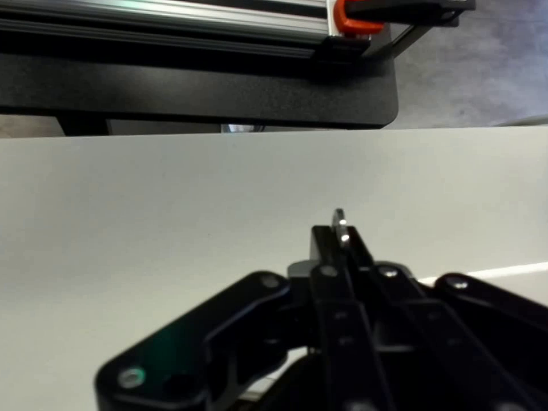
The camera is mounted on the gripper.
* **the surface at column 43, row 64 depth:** 29.2cm
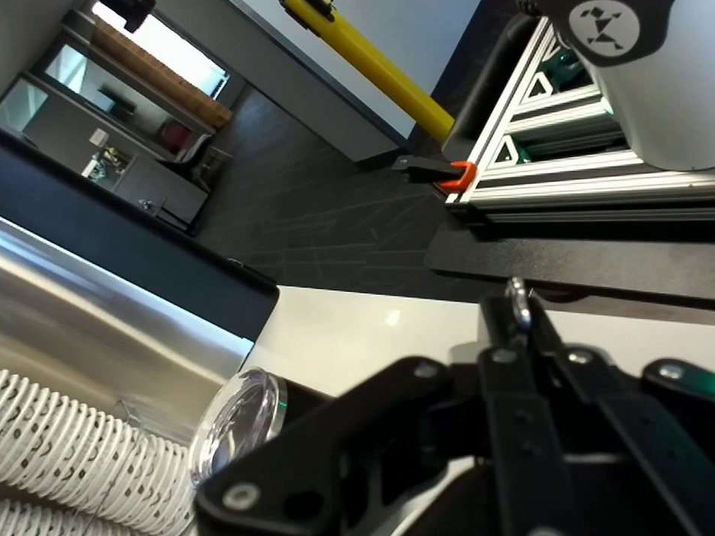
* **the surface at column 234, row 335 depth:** 74.2cm
